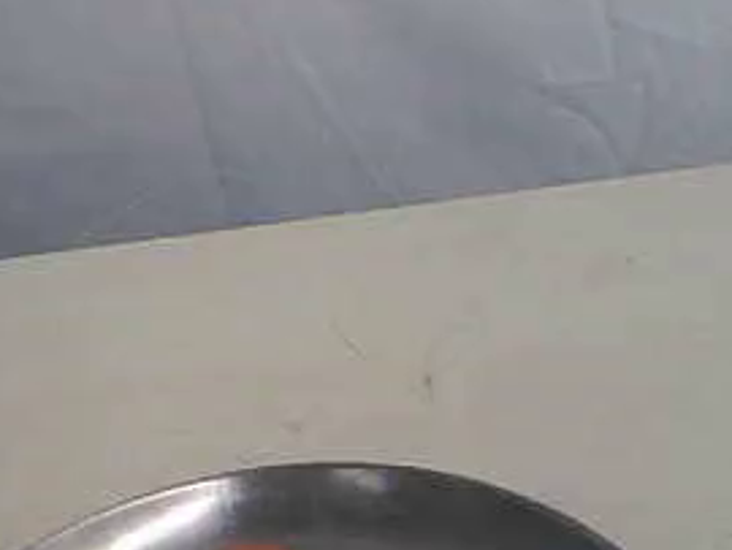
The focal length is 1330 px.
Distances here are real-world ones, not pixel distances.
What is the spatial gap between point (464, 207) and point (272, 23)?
0.189 meters

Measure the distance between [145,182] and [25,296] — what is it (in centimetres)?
18.6

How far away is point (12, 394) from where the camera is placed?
2.042 ft

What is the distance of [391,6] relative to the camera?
80.0cm

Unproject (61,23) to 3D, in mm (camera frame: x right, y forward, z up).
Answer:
(-192, 833, 160)

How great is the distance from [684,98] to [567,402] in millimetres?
328

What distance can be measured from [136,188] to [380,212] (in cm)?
23.0

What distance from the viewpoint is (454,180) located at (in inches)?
33.62

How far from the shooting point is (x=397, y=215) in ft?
2.362

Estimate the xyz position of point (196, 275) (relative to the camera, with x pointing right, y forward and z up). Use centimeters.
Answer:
(-8.9, 70.2, 0.0)

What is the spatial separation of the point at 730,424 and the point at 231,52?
433 mm

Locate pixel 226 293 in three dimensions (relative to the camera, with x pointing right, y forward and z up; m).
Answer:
(-0.071, 0.676, -0.010)

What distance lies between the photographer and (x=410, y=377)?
22.53 inches

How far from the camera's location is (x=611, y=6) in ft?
2.570

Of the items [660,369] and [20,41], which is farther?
[20,41]

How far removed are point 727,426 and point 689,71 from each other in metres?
0.345

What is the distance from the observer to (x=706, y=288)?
1.950ft

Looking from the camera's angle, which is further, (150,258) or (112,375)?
(150,258)

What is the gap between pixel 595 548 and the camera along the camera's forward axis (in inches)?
16.75

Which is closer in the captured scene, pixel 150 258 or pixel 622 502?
pixel 622 502

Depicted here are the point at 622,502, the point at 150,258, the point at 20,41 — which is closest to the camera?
the point at 622,502

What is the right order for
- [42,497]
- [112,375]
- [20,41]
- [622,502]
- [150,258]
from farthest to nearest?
[20,41] → [150,258] → [112,375] → [42,497] → [622,502]

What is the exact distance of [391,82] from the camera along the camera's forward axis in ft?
2.705
